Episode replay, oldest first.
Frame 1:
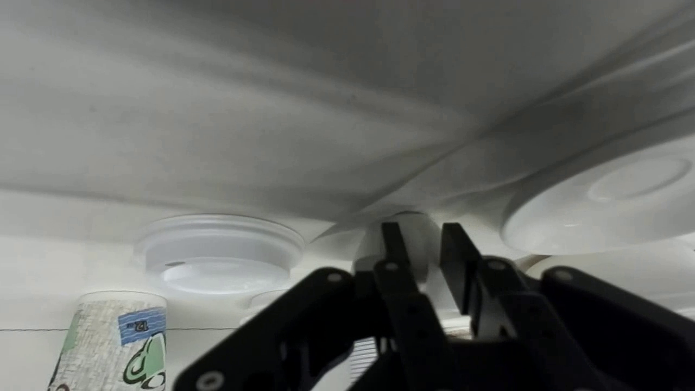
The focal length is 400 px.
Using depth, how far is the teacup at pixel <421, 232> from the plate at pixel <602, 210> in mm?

The distance is about 93 mm.

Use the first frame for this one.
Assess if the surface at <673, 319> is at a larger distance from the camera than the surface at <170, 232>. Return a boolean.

false

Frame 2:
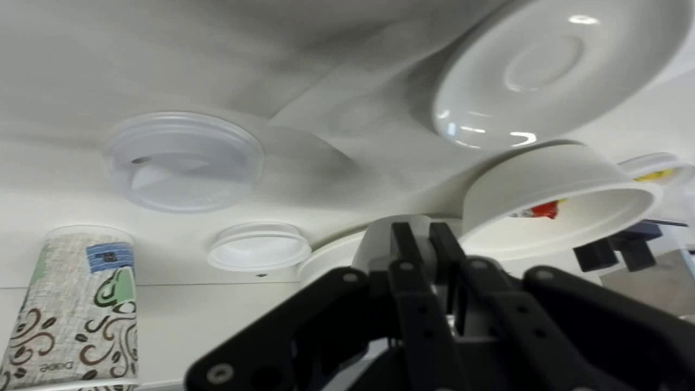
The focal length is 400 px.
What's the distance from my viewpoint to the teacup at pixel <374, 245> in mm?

Depth: 182 mm.

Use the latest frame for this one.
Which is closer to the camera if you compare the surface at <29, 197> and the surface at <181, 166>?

The surface at <181, 166> is closest.

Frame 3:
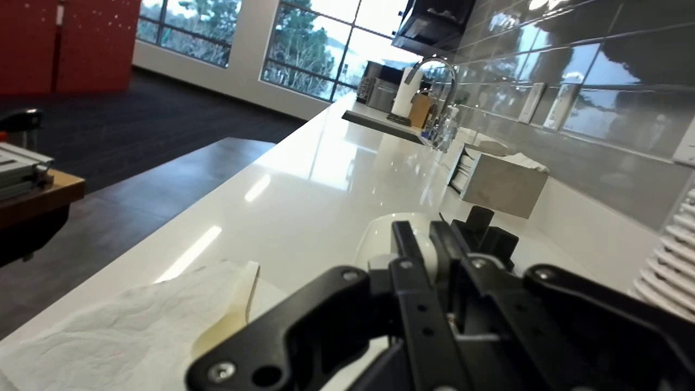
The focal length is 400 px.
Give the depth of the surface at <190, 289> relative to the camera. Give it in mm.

The depth is 282 mm.

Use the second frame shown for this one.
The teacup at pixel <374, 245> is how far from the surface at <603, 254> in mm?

408 mm or so.

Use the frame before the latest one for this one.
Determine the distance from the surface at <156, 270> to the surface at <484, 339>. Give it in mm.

Just about 389 mm.

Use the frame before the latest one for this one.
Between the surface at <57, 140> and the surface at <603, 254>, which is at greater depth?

Farther: the surface at <603, 254>

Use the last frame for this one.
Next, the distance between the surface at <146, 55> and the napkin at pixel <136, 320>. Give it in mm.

Roughly 5286 mm.

